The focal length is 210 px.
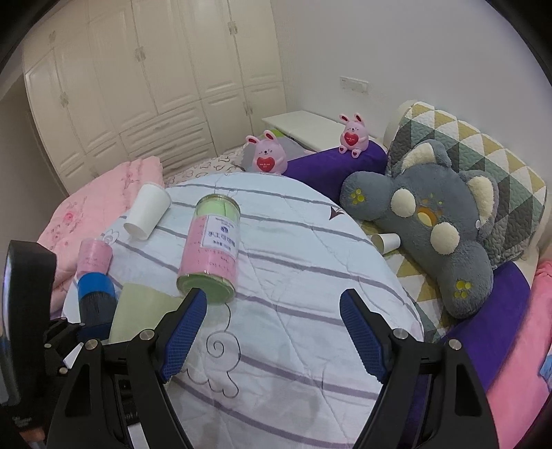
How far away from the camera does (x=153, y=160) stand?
125.9 centimetres

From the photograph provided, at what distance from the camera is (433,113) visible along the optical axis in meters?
0.537

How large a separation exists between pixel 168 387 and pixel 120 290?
0.582 ft

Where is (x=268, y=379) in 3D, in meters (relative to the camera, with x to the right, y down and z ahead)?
(-0.003, 0.136, 0.170)

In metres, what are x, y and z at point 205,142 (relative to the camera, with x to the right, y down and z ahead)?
(-0.615, -0.871, 1.765)

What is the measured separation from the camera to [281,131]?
1310 mm

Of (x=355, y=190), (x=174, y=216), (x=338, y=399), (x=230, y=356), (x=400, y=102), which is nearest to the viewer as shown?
(x=338, y=399)

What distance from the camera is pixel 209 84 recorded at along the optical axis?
56.05 inches

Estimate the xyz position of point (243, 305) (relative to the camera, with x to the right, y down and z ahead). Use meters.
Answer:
(-0.032, 0.077, 0.232)

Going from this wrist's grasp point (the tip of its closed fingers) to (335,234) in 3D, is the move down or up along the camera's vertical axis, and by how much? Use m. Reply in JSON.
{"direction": "up", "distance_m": 0.039}

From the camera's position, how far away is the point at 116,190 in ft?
2.997

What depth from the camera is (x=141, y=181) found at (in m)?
1.023

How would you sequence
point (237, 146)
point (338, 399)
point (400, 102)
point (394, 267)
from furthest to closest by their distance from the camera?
point (237, 146), point (400, 102), point (394, 267), point (338, 399)

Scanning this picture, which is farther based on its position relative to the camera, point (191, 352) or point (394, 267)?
point (394, 267)

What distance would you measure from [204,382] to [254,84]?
6.813ft

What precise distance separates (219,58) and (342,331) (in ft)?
6.593

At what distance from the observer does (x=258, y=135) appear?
6.343 ft

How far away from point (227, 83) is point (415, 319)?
6.567 ft

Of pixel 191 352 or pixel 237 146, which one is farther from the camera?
pixel 237 146

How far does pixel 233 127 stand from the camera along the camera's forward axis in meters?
1.781

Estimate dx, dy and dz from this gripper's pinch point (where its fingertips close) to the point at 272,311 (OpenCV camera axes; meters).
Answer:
(0.000, 0.045, 0.093)

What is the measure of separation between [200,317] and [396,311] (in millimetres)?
210

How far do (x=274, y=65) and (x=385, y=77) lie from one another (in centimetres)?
121.0

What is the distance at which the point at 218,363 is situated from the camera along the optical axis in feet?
0.613

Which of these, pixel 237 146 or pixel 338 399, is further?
pixel 237 146

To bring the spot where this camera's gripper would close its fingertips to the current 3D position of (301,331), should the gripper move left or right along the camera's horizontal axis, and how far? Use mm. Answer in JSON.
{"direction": "right", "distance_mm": 29}

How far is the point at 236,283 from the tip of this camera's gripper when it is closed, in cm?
10.8
